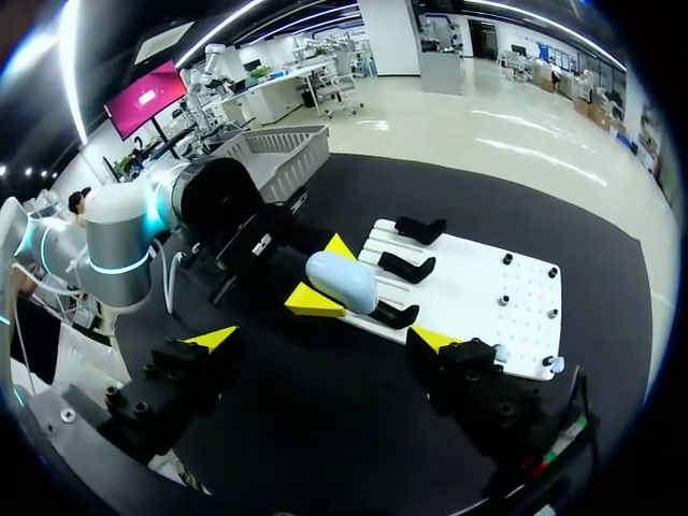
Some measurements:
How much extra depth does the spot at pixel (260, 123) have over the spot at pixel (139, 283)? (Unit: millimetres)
3246
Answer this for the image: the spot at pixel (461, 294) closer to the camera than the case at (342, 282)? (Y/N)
N
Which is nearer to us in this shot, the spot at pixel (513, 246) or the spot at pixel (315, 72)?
spot at pixel (513, 246)
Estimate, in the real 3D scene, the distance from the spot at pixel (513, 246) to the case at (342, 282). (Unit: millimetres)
276
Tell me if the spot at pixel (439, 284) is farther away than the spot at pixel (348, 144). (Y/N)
N
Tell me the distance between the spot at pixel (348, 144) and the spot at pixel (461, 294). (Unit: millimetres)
2211
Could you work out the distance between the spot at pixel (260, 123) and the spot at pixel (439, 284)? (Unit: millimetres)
4212
